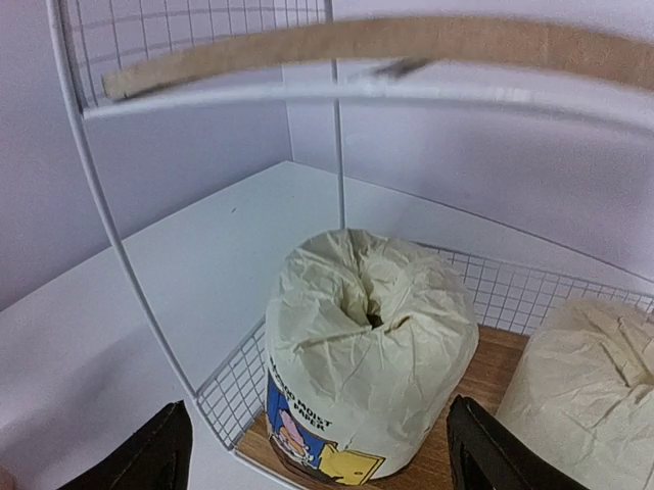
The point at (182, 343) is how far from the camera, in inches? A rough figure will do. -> Roughly 13 in.
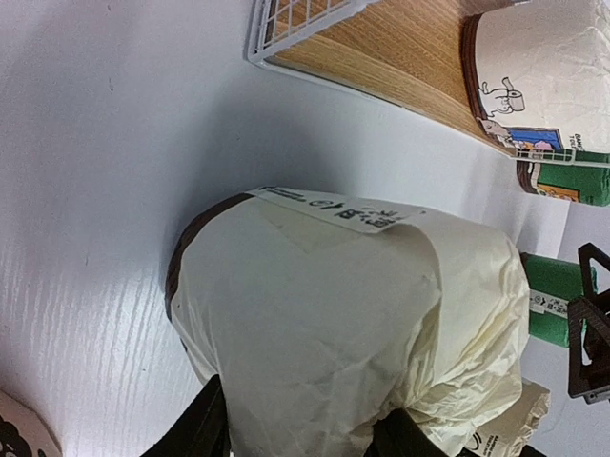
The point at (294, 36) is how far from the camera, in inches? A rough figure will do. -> Roughly 4 in.
